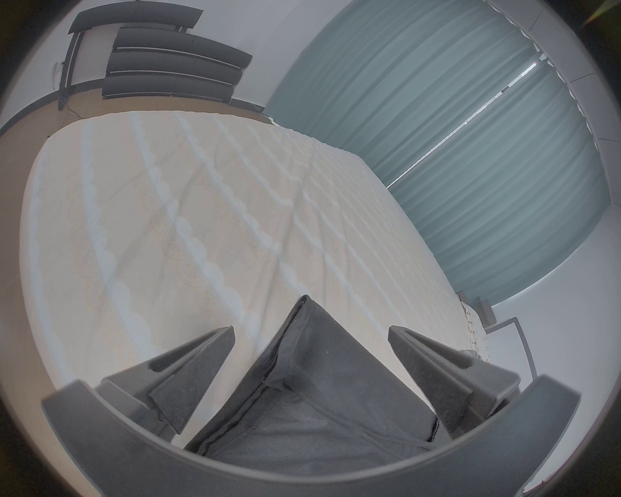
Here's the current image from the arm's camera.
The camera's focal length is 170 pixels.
(1) What's the distance from my viewpoint to the spot at <222, 124>?
Solution: 25.7 centimeters
(2) Which of these is closer to the viewer: the spot at <224, 185> or the spot at <247, 306>?
Solution: the spot at <247, 306>
(3) Please report the distance between the lens and the spot at <296, 397>.
Solution: 11.5 centimeters
(4) Out of the spot at <420, 274> and the spot at <311, 316>, which one is the farther away?
Solution: the spot at <420, 274>
(5) The spot at <296, 397> and the spot at <311, 316>: distance?
Solution: 8.0 centimeters
